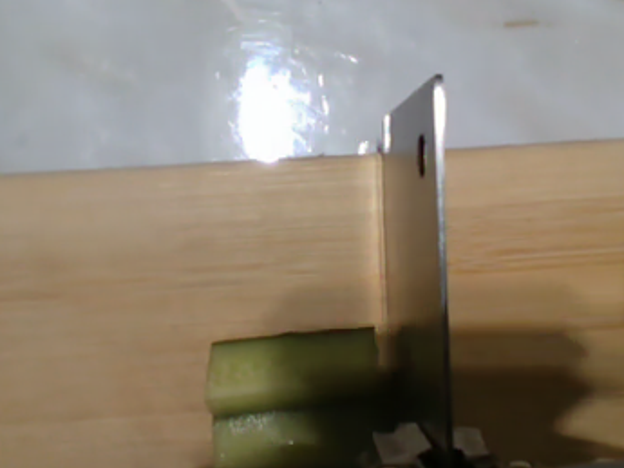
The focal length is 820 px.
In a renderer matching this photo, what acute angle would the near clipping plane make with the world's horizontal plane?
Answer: About 2 deg
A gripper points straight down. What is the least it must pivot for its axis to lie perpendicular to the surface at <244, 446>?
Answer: About 8 deg
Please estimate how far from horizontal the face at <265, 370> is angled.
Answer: About 25 deg
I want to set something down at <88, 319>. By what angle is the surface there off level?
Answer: About 1 deg
